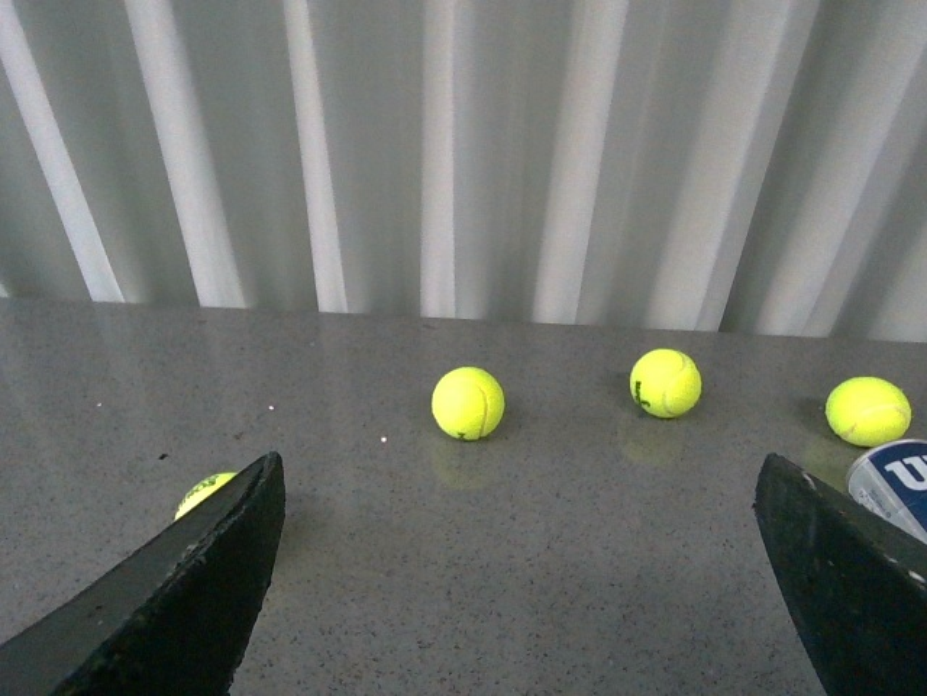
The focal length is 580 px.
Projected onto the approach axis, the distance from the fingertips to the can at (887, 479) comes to 21.7 centimetres.
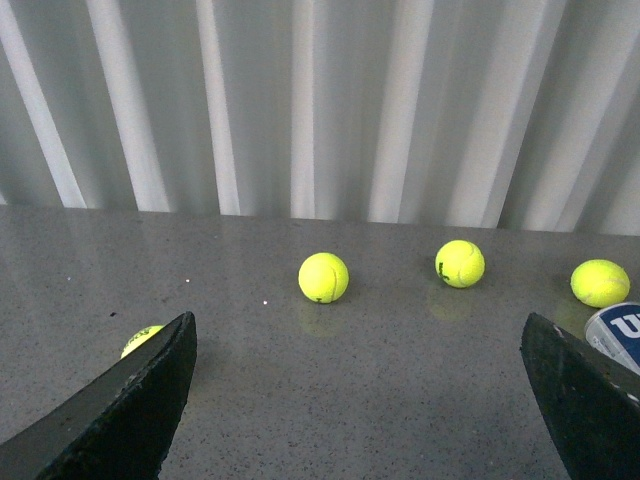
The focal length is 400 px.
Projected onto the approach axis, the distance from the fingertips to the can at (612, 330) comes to 22.8 centimetres.
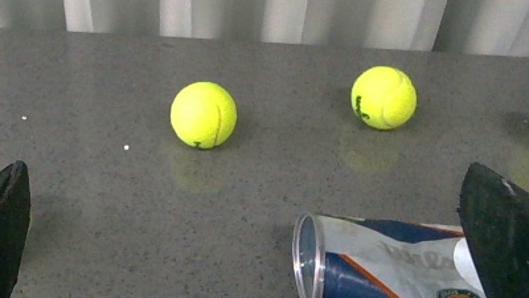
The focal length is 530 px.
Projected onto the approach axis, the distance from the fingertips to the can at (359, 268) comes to 16.6 centimetres.
